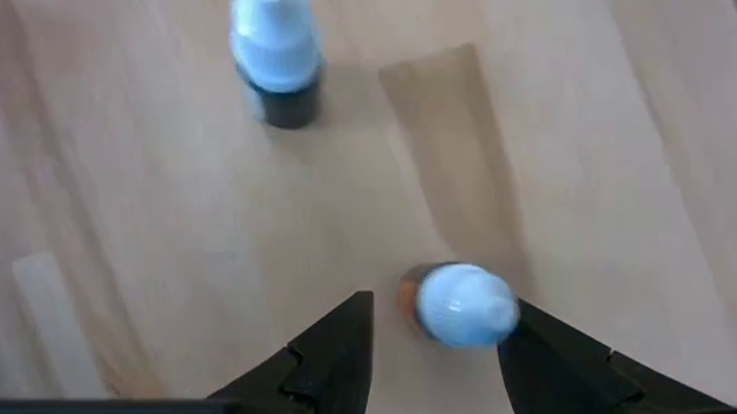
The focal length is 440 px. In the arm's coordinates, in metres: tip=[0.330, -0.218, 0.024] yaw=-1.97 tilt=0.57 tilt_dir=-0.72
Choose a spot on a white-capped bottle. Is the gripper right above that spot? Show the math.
White-capped bottle: pixel (465, 304)
Going straight down, the gripper lands at: (443, 316)
Error right in the picture ~ -0.003 m
Error up in the picture ~ 0.002 m
Picture right, in the arm's axes = (cos(yaw), sin(yaw)) = (cos(-1.97), sin(-1.97)) = (-0.389, -0.921)
Picture up, in the arm's axes = (-sin(yaw), cos(yaw)) = (0.921, -0.389)
Move = error right * picture right + error up * picture up = -0.003 * (-0.389, -0.921) + 0.002 * (0.921, -0.389) = (0.003, 0.002) m
New position = tip + move = (0.330, -0.218) + (0.003, 0.002) = (0.333, -0.216) m
Distance to move = sqrt(0.003**2 + 0.002**2) = 0.004 m
Lined up (within 0.02 m)? 0.004 < 0.02, so yes
